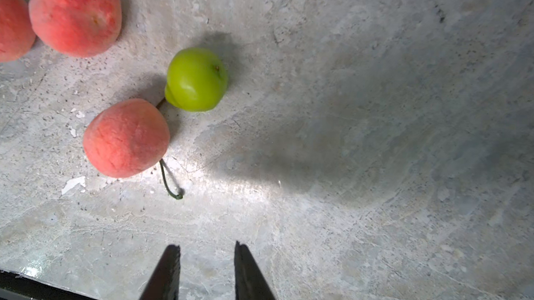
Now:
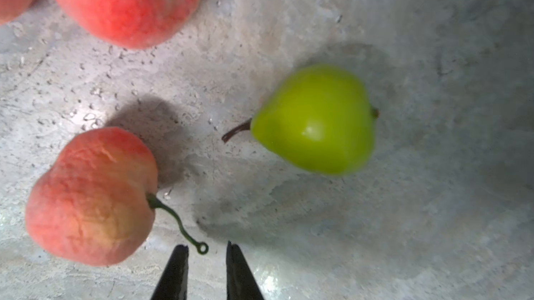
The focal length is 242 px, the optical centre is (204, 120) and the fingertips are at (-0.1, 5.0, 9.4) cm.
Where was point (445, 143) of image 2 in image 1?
[295, 87]
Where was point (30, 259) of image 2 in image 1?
[46, 223]
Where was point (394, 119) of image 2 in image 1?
[258, 76]
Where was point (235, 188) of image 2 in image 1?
[171, 143]
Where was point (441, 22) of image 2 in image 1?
[267, 11]
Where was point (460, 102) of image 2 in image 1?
[295, 58]
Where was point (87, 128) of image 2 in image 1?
[73, 117]
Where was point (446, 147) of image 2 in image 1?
[297, 89]
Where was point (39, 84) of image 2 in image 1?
[41, 94]
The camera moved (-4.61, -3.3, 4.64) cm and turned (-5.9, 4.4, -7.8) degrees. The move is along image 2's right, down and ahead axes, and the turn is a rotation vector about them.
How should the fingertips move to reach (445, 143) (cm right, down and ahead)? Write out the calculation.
Same point in image 1: (295, 87)
Lens distortion: small
Corrected for the turn = (295, 87) rotated by (5.9, -4.4, 7.8) degrees = (281, 74)
Parallax in x = 281 − 445 = -164 px
Pixels from centre = 281 − 204 = 77 px
Depth = (focal length × move right − pixels from centre × move ahead) ÷ parallax = (242 × (-4.61) − 77 × 4.64) ÷ (-164) = (-1115.62 − 357.28) ÷ (-164) = -1472.9 ÷ (-164) = 9.0 cm
Right of the camera = (x − centre x) × depth ÷ focal length = (445 − 204) × 9.0 ÷ 242 = 9.0 cm
Down from the camera = (y − centre y) × depth ÷ focal length = (143 − 120) × 9.0 ÷ 242 = 0.9 cm
From the fingertips = (right, down, depth) − fingertips = (9.0, 0.9, 9.0) − (-0.1, 5.0, 9.4) = (9.1, -4.1, -0.4) cm
Between the fingers? no
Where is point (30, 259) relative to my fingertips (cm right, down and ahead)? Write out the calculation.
Same point in image 1: (46, 223)
Lens distortion: small
Corrected for the turn = (46, 223) rotated by (5.9, -4.4, 7.8) degrees = (13, 176)
Parallax in y = 176 − 259 = -83 px
Pixels from centre = 176 − 120 = 56 px
Depth = (focal length × move down − pixels from centre × move ahead) ÷ parallax = (242 × (-3.3) − 56 × 4.64) ÷ (-83) = (-798.6 − 259.84) ÷ (-83) = -1058.44 ÷ (-83) = 12.8 cm
Right of the camera ≈ -9.3 cm
Down from the camera ≈ 7.0 cm
From the fingertips = (right, down, depth) − fingertips = (-9.3, 7.0, 12.8) − (-0.1, 5.0, 9.4) = (-9.2, 2.0, 3.4) cm
Between the fingers? no
